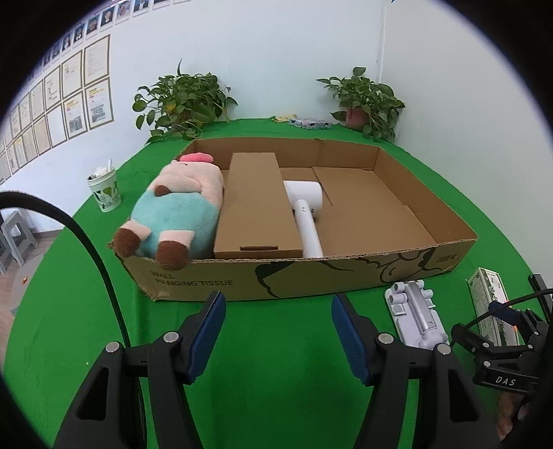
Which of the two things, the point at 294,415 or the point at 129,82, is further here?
the point at 129,82

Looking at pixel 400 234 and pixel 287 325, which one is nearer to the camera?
pixel 287 325

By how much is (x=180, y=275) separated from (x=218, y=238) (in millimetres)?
47

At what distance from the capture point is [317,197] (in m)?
0.285

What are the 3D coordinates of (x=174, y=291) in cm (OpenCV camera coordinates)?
(-9.9, 5.3, 18.5)

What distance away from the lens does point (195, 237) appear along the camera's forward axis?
6.88 inches

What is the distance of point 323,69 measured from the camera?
0.826 meters

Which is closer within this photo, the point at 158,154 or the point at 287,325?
the point at 287,325

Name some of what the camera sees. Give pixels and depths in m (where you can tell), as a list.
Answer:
- black cable [86,241]
- paper cup [103,190]: 0.298 m
- wide cardboard box [345,272]: 0.189 m
- white hair dryer [306,210]: 0.270 m
- long brown carton [255,204]: 0.227 m
- plush pig [176,210]: 0.171 m

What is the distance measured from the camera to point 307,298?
0.214 m

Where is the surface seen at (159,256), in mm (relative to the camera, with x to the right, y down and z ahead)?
(-84, 14, 137)

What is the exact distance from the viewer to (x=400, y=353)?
2.38 inches

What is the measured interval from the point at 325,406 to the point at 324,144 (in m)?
0.464

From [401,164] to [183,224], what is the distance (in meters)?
0.423

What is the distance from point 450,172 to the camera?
55.8cm

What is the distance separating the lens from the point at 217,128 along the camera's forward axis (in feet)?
2.694

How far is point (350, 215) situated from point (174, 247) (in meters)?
0.275

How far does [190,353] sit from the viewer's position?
65 millimetres
